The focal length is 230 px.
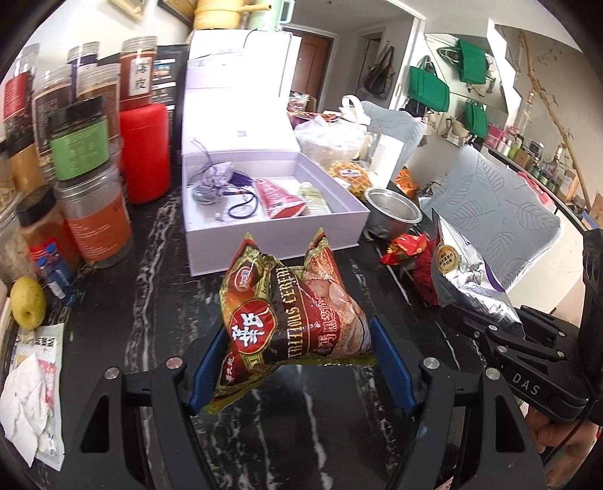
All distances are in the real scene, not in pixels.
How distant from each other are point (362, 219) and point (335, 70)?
371.8 cm

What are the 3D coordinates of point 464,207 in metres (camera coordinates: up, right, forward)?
(0.144, 0.502, 0.564)

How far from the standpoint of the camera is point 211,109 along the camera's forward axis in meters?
0.376

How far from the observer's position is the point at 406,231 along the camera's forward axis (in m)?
0.319

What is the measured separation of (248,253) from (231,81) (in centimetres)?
52.0

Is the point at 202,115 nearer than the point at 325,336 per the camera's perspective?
No

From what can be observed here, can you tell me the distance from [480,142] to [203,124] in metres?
2.812

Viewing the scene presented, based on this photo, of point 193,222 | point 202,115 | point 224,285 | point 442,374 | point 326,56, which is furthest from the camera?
point 326,56

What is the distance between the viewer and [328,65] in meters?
2.778

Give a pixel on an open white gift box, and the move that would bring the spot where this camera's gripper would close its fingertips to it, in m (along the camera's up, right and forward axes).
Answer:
(271, 230), offset (0.060, -0.029, 0.105)

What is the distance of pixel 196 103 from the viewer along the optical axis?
368 millimetres

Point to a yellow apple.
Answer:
(27,307)

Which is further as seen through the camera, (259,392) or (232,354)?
(259,392)

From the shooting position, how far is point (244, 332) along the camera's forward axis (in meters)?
0.078

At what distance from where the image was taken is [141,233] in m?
0.256

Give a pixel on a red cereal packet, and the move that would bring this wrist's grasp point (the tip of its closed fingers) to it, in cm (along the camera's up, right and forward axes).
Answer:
(290, 313), offset (1.4, -0.3, -4.8)

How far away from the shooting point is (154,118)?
237mm

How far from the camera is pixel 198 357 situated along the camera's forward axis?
0.074 metres

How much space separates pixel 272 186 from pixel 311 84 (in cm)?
387.7

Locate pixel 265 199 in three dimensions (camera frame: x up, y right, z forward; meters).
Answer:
(0.085, -0.053, 0.349)
